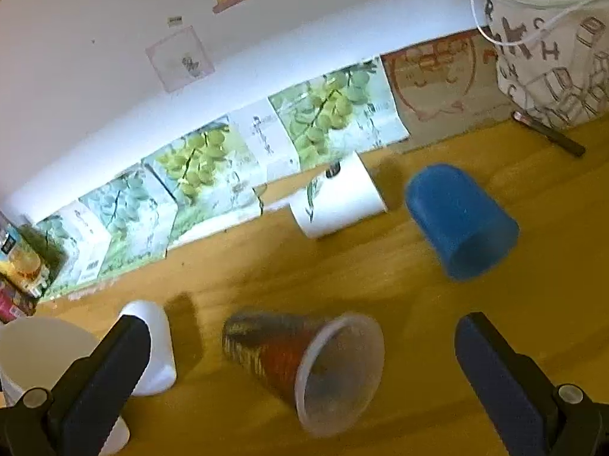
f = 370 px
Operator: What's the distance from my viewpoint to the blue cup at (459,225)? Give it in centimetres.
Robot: 26.7 centimetres
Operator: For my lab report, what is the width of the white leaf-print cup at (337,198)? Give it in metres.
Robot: 0.059 metres
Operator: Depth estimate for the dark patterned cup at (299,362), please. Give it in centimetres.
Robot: 21.1 centimetres
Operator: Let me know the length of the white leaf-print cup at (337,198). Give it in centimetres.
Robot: 8.5 centimetres
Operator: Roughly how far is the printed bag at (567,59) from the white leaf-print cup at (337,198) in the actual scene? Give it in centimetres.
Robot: 29.8 centimetres
